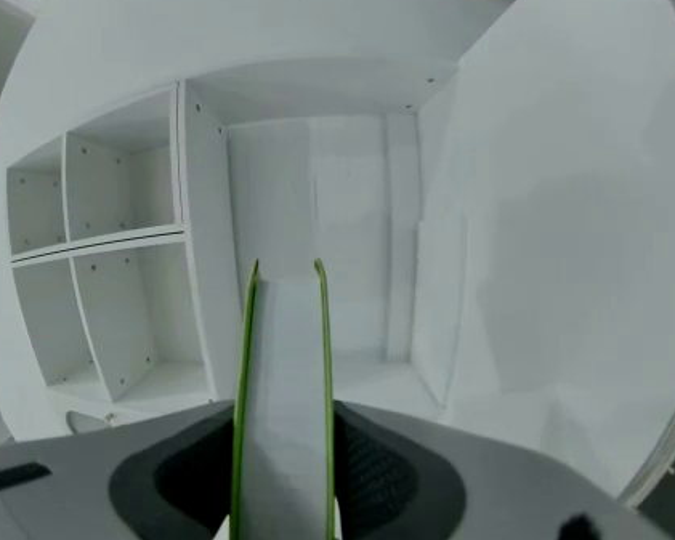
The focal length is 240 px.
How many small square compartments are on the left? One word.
Four
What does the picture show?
A gripper with a flat white piece with green edges between its sides faces a white shelf unit with several open compartments.
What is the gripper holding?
It appears to be holding a flat white piece with green edges.
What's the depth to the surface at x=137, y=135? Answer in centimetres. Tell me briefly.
Depth: 42.9 cm.
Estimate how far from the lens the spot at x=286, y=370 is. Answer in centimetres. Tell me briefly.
9.8 cm or so.
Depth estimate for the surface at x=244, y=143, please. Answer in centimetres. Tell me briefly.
57.8 cm from the camera.
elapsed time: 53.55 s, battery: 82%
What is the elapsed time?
53.55 s
